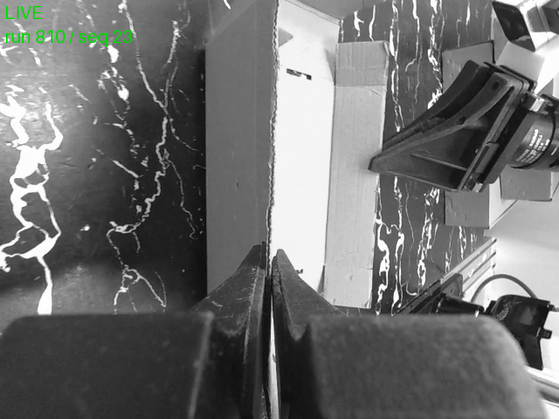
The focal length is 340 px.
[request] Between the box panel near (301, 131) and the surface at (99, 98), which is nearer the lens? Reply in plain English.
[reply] In this photo, of the surface at (99, 98) and the box panel near (301, 131), the one closer to the camera is the surface at (99, 98).
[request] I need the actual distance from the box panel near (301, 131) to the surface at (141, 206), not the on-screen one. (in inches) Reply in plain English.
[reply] As the crow flies, the box panel near (301, 131) to the surface at (141, 206) is 6.0 in.
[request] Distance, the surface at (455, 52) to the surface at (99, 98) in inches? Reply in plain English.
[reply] Measured in 3D, the distance from the surface at (455, 52) to the surface at (99, 98) is 18.5 in.
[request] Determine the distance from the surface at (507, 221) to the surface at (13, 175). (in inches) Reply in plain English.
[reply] The real-world distance between the surface at (507, 221) and the surface at (13, 175) is approximately 31.9 in.
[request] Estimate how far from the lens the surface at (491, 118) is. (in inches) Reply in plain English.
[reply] The distance between the lens and the surface at (491, 118) is 10.6 in.
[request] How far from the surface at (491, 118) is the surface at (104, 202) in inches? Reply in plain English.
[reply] Between the surface at (104, 202) and the surface at (491, 118), the distance is 11.4 in.
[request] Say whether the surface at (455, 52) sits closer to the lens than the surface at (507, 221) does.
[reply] yes
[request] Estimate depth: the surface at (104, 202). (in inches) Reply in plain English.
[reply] Along the camera's viewing axis, the surface at (104, 202) is 7.9 in out.
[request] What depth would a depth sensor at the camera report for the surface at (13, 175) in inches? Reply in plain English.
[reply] The camera sees the surface at (13, 175) at a depth of 6.7 in.
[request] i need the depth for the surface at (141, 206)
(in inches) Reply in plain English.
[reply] The distance between the lens and the surface at (141, 206) is 8.5 in.
